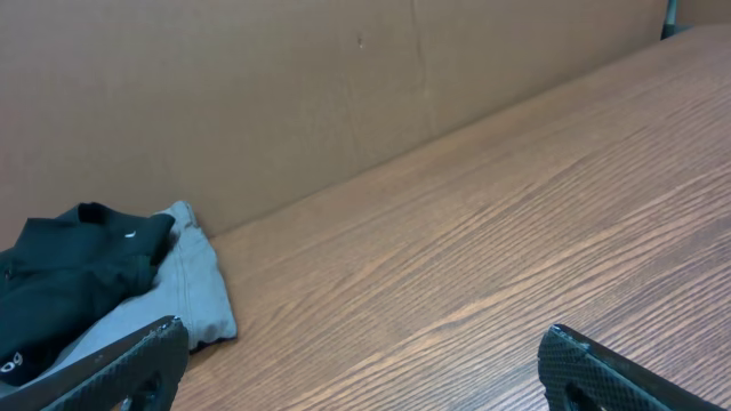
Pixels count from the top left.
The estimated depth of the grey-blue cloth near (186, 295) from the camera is three hundred seventy-nine millimetres.
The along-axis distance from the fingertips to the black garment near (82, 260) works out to two hundred forty-four millimetres.
